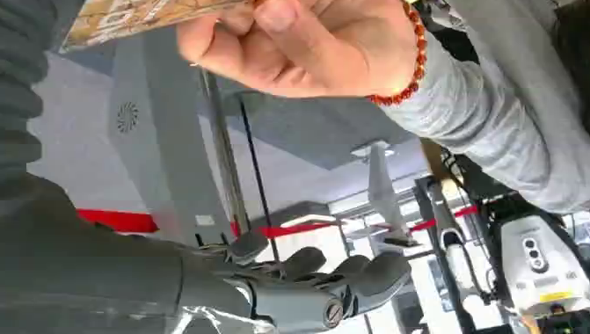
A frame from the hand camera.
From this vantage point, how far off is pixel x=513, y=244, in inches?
The depth is 60.5 inches.

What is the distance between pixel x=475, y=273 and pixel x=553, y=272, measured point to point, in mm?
It comes to 323 millimeters.

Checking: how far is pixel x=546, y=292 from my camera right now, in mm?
Maybe 1449 millimeters.

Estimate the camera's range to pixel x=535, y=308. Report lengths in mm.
I'd say 1473 millimeters.

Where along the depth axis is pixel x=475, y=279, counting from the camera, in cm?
166.0 centimeters.

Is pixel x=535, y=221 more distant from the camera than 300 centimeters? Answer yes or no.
no

